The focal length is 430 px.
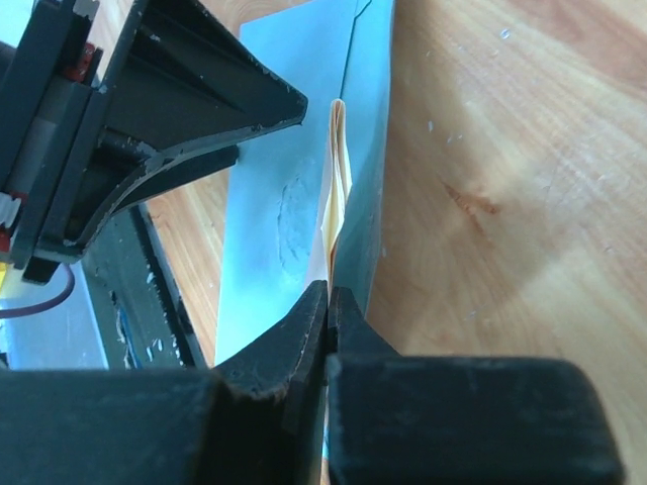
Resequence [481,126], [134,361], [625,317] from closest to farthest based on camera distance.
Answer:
1. [625,317]
2. [481,126]
3. [134,361]

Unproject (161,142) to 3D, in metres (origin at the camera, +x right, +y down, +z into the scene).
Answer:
(-0.056, -0.035, 0.154)

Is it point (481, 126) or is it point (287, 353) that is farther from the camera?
point (481, 126)

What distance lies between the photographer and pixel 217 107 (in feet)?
0.562

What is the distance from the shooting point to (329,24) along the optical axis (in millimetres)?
206

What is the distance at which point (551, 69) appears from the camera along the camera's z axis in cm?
13.5

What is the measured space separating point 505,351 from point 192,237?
0.222m

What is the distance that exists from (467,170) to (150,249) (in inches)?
11.03

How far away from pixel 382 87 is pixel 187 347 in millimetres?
233

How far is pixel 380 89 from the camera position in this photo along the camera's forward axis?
18.2 cm

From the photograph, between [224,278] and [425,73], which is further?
[224,278]

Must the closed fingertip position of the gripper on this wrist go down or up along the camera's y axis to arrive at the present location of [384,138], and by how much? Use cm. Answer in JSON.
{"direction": "up", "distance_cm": 6.1}

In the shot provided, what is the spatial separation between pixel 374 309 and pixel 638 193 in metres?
0.106

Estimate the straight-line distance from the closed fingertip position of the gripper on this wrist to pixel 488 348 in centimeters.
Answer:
5.9

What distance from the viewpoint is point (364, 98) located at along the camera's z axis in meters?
0.189

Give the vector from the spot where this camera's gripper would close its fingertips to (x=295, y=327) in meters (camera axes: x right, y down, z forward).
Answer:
(-0.009, 0.003, -0.048)

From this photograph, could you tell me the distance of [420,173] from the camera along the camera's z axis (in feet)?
0.562

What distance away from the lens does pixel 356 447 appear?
0.099ft

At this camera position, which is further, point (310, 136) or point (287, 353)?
point (310, 136)

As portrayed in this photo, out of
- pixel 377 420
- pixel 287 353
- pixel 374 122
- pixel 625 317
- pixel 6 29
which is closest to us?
pixel 377 420

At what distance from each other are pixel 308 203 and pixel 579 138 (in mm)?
123

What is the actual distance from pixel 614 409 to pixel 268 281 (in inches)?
6.60

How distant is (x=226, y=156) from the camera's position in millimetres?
256

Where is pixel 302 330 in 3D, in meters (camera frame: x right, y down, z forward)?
(-0.005, 0.020, 0.099)

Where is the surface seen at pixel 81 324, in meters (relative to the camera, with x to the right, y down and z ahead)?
(-0.249, 0.085, 0.461)

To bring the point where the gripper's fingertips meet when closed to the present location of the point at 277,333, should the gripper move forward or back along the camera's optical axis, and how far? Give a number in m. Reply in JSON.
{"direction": "back", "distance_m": 0.051}

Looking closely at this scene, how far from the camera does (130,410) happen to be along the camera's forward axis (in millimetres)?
33
